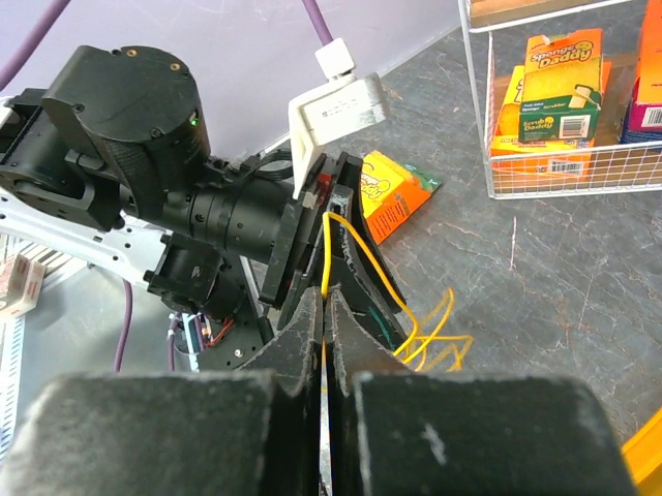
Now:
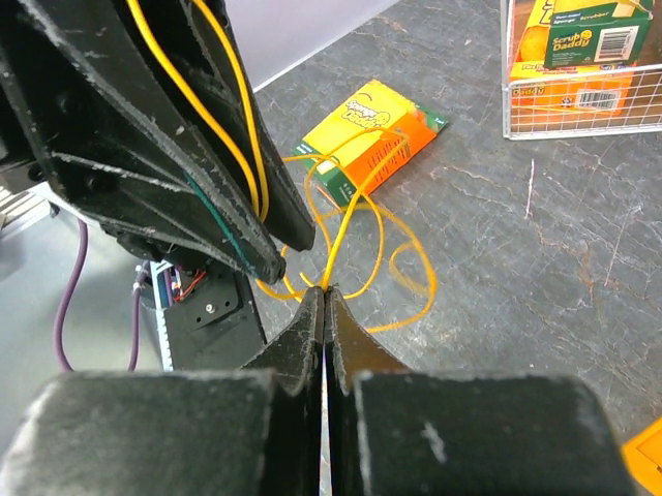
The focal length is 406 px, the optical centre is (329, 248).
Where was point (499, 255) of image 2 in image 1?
[488, 303]
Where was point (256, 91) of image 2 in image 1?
[268, 152]
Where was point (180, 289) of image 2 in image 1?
[210, 336]
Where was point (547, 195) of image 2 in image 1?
[528, 249]
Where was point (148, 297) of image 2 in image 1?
[181, 341]
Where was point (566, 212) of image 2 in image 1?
[544, 264]
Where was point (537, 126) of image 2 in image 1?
[516, 189]
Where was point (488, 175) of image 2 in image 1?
[477, 231]
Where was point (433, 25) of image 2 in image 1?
[425, 93]
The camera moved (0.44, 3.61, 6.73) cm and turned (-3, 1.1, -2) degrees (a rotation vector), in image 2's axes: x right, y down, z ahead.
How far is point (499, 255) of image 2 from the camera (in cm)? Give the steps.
Match in image 1: (488, 303)
Lens distortion: small
Without the rotation = (488, 303) rotated by (3, -1.1, 2) degrees = (477, 286)
Parallax in y = 286 - 255 = 31 px
Pixels from centre = 286 - 248 = 38 px
Depth = (focal length · move down - pixels from centre · move ahead) / parallax = (406 · 3.61 - 38 · 6.73) / 31 = (1465.66 - 255.74) / 31 = 1209.92 / 31 = 39.0 cm
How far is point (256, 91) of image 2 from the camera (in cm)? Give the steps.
Match in image 1: (268, 152)
Lens distortion: small
Without the rotation = (268, 152) rotated by (3, -1.1, 2) degrees = (263, 127)
Parallax in y = 127 - 91 = 36 px
Pixels from centre = 127 - 248 = -121 px
Depth = (focal length · move down - pixels from centre · move ahead) / parallax = (406 · 3.61 - (-121) · 6.73) / 36 = (1465.66 - (-814.33)) / 36 = 2279.99 / 36 = 63.3 cm
